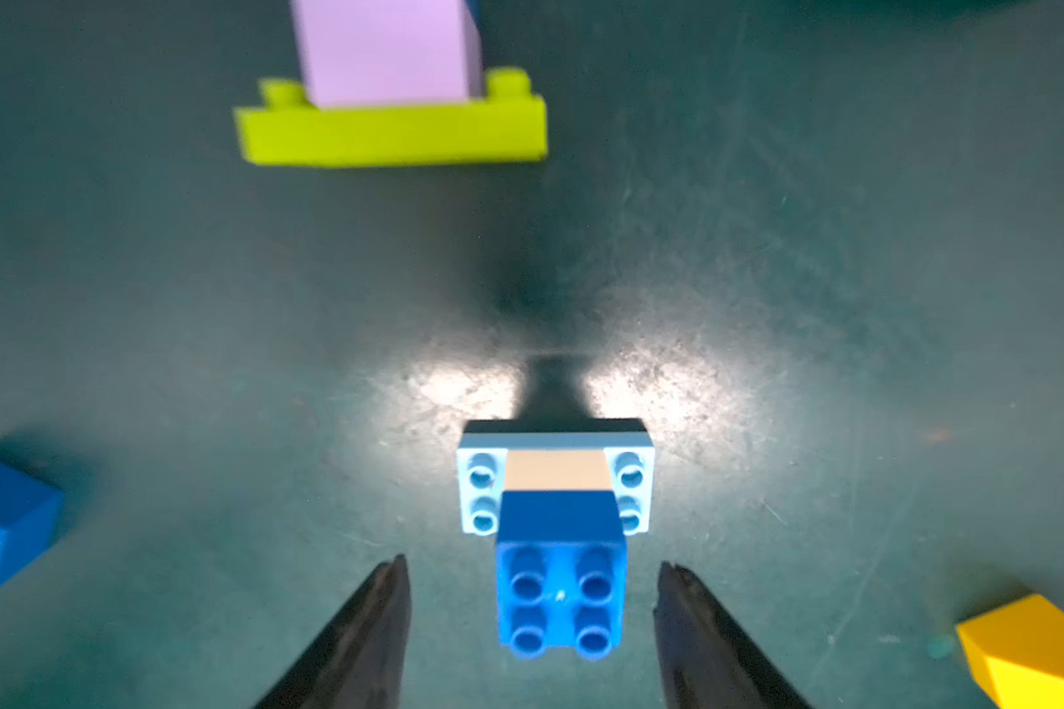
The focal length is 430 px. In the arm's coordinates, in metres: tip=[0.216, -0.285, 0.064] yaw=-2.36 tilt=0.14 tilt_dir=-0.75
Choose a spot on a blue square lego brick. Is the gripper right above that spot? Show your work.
Blue square lego brick: at (560, 529)
Spot straight below the gripper: (534, 580)
Gap right in the image ≈ 0.006 m
Gap up in the image ≈ 0.008 m
Image right, in the arm's axes = (cos(yaw), sin(yaw)) = (cos(-2.36), sin(-2.36)) = (-0.710, -0.704)
Image up, in the arm's axes = (-sin(yaw), cos(yaw)) = (0.704, -0.710)
Move = gap right * image right + gap up * image up = 0.006 * (-0.710, -0.704) + 0.008 * (0.704, -0.710) = (0.001, -0.010) m
Target = tip + move = (0.216, -0.285) + (0.001, -0.010) = (0.217, -0.295) m
Distance to move = sqrt(0.001^2 + (-0.010)^2) = 0.010 m
Lined up (within 0.02 m)? 0.010 < 0.02, so yes
